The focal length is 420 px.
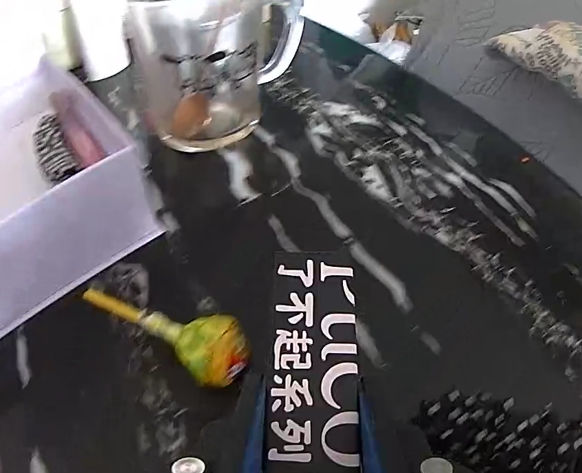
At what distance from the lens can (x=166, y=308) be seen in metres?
0.193

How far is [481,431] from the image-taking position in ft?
0.440

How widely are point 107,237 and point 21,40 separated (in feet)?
0.803

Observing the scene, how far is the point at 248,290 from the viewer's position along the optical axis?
20.0 centimetres

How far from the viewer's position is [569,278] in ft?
0.669

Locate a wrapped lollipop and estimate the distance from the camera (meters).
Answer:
(205, 349), 0.153 meters

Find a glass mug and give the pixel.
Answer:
[205, 65]

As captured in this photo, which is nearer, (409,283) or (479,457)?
(479,457)

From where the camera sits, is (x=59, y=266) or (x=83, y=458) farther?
(x=59, y=266)

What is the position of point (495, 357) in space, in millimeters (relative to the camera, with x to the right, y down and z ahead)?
(94, 54, 173)

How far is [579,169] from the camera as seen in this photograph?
0.375 metres

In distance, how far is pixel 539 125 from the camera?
1.342ft

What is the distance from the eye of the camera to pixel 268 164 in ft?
0.873

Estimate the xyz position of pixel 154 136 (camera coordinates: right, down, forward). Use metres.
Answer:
(-0.099, -0.074, 0.292)

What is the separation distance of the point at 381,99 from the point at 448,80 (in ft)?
0.763

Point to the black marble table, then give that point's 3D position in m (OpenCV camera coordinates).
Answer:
(447, 225), at (0.089, -0.007, 0.230)

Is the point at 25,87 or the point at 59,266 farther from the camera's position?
the point at 25,87

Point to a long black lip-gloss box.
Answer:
(312, 341)

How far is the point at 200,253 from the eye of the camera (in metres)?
0.216

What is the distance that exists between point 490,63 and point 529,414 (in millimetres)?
438

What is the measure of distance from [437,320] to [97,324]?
0.533 feet
